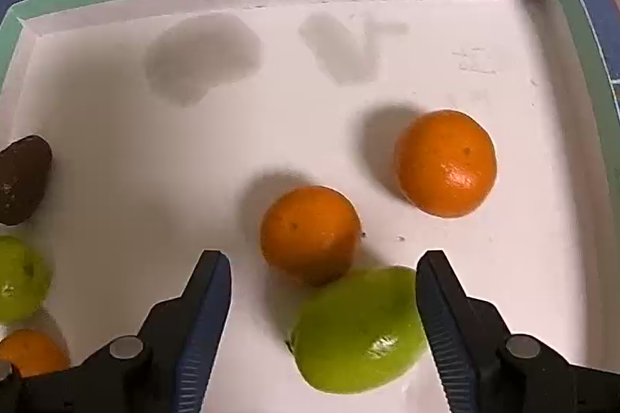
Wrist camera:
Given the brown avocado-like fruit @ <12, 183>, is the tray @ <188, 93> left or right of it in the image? right
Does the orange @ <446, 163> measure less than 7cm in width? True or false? true
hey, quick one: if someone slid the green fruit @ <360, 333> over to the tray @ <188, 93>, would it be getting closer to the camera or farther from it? farther
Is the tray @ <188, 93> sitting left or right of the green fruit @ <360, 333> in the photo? left
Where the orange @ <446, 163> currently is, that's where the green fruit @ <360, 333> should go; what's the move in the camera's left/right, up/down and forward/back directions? 3.0cm right, 5.0cm up and 2.2cm forward
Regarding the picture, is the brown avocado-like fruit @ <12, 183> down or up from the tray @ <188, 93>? down
